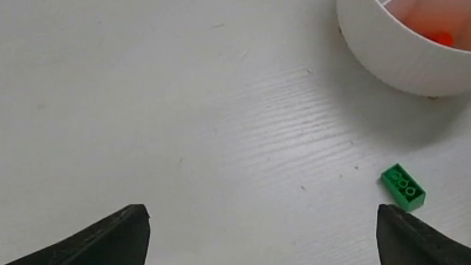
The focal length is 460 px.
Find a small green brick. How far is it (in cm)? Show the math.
Pixel: (408, 192)
Edges: (385, 171), (419, 206)
Apparent size = √((419 - 385)² + (206 - 171)²) = 49 px
True size ≈ 3.5 cm
Distance from the camera = focal length × true size / apparent size = 460 × 3.5 / 49 = 32.9 cm
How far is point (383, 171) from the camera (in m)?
0.347
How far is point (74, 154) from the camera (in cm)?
34.0
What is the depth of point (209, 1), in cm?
37.5
